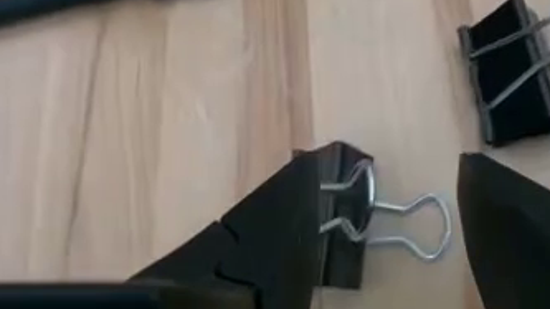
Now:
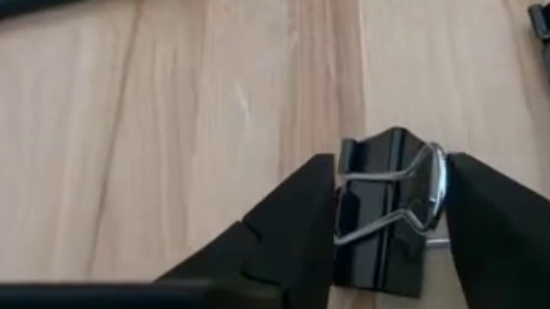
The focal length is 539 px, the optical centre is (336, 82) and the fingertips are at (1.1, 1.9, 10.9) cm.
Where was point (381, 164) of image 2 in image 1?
[325, 175]
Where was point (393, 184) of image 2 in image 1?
[334, 194]
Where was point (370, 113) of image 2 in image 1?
[318, 125]
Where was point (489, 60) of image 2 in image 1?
[424, 75]
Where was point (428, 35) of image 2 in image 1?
[370, 52]
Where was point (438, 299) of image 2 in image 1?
[376, 292]
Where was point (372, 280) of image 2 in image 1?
[317, 278]
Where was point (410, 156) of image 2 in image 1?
[349, 168]
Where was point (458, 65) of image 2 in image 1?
[396, 80]
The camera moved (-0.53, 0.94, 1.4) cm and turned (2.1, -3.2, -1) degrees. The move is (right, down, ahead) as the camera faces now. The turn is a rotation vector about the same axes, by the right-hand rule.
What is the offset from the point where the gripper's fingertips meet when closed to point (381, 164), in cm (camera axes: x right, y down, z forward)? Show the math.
In image 1: (325, 175)
Lens distortion: small
Without the rotation = (325, 175) rotated by (-2.1, 3.2, 1) degrees = (353, 196)
Disparity in y = 196 - 164 = 32 px
Pixels from centre = 196 - 82 = 114 px
Depth = (focal length * move down - pixels from centre * move ahead) / disparity = (539 * 0.94 - 114 * 1.4) / 32 = (506.66 - 159.6) / 32 = 347.06 / 32 = 10.8 cm
Right of the camera = (x - centre x) * depth / focal length = (381 - 336) * 10.8 / 539 = 0.9 cm
Down from the camera = (y - centre y) * depth / focal length = (164 - 82) * 10.8 / 539 = 1.6 cm
From the fingertips = (right, down, depth) - fingertips = (0.9, 1.6, 10.8) - (1.1, 1.9, 10.9) = (-0.2, -0.3, -0.1) cm
Between the fingers? yes
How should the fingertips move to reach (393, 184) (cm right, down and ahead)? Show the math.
In image 1: (334, 194)
Lens distortion: small
Without the rotation = (334, 194) rotated by (-2.1, 3.2, 1) degrees = (362, 215)
Disparity in x = 362 - 393 = -31 px
Pixels from centre = 362 - 336 = 26 px
Depth = (focal length * move right - pixels from centre * move ahead) / disparity = (539 * (-0.53) - 26 * 1.4) / (-31) = (-285.67 - 36.4) / (-31) = -322.07 / (-31) = 10.4 cm
Right of the camera = (x - centre x) * depth / focal length = (393 - 336) * 10.4 / 539 = 1.1 cm
Down from the camera = (y - centre y) * depth / focal length = (184 - 82) * 10.4 / 539 = 2.0 cm
From the fingertips = (right, down, depth) - fingertips = (1.1, 2.0, 10.4) - (1.1, 1.9, 10.9) = (0.0, 0.1, -0.5) cm
Between the fingers? yes
